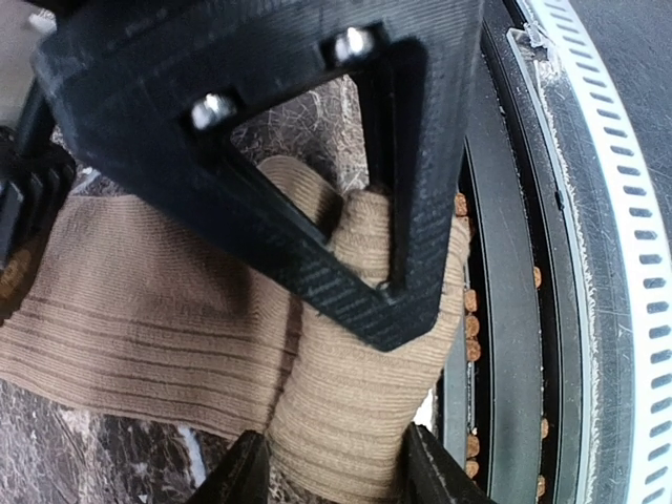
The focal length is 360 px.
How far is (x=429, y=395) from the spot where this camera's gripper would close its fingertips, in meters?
0.034

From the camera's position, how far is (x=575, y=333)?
0.360 feet

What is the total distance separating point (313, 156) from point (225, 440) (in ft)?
0.332

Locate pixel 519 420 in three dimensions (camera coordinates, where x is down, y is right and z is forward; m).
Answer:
(0.057, 0.066, 0.102)

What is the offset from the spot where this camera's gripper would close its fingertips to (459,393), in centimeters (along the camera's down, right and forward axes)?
(-0.9, 4.1, 1.3)

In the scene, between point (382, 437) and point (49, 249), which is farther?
point (49, 249)

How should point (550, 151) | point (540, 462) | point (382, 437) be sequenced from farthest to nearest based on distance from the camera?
point (550, 151) → point (540, 462) → point (382, 437)

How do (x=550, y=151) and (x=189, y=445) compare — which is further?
(x=550, y=151)

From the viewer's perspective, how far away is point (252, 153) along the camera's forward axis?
127mm

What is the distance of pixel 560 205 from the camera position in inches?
4.84

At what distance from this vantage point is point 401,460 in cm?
8.4

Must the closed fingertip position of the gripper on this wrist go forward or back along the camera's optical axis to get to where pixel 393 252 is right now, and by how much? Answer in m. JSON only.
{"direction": "back", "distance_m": 0.019}

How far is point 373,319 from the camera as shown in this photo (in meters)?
0.074

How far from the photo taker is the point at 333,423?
0.079 m

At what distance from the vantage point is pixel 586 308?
0.362 feet

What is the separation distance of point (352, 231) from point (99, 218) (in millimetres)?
103

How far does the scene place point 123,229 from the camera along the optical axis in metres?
0.116

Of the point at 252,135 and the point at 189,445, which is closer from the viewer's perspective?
the point at 189,445

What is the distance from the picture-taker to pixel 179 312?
10.7cm

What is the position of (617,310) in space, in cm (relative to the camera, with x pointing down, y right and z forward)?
(2.3, 11.6, 10.9)

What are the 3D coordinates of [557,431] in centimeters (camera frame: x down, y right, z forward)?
(6.5, 8.4, 10.2)

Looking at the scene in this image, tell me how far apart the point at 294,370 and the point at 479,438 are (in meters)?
0.072

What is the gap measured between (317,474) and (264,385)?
1.24 inches

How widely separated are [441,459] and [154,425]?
89 millimetres

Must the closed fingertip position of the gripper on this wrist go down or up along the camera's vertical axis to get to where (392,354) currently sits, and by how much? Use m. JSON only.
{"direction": "up", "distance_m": 0.031}

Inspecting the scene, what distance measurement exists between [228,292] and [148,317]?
1.16 inches

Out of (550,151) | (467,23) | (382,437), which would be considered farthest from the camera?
(550,151)
